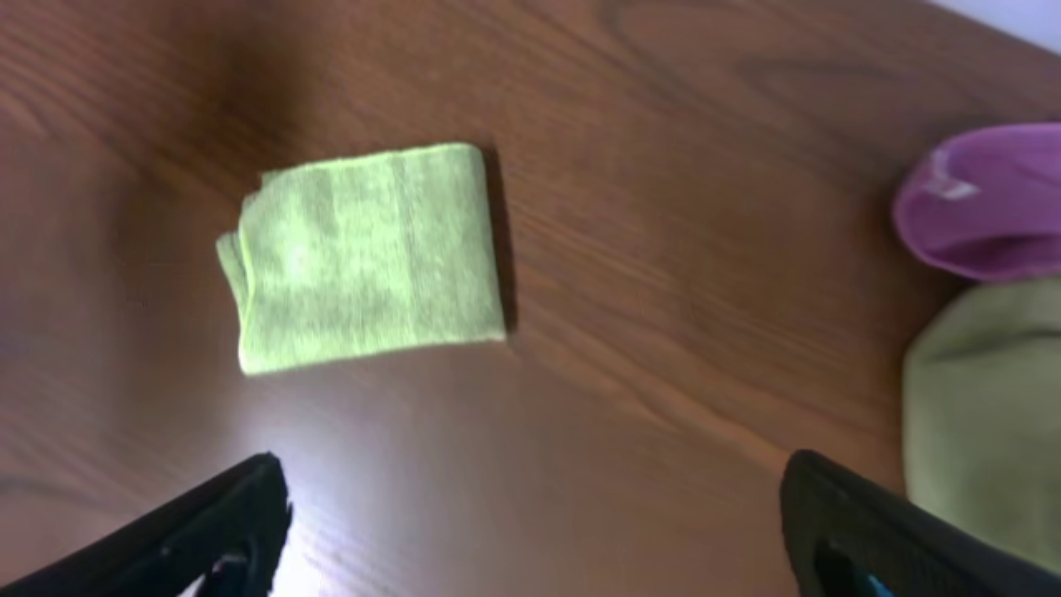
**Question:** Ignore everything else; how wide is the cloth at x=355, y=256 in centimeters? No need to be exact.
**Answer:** 16 centimeters

